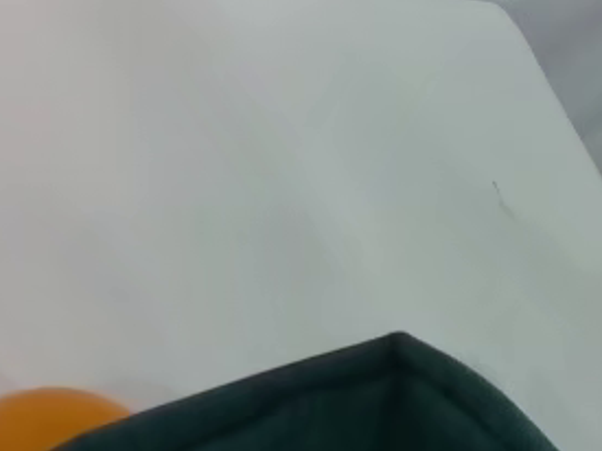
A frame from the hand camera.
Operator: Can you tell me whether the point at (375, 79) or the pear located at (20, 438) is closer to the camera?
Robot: the pear located at (20, 438)
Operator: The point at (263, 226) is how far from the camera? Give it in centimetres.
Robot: around 56.2 centimetres
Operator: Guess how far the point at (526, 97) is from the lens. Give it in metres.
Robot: around 0.833 metres
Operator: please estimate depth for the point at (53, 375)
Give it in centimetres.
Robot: around 43.5 centimetres
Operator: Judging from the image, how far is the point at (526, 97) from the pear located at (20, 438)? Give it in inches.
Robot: around 21.7 inches
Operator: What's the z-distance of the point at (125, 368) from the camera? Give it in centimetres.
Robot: around 46.0 centimetres
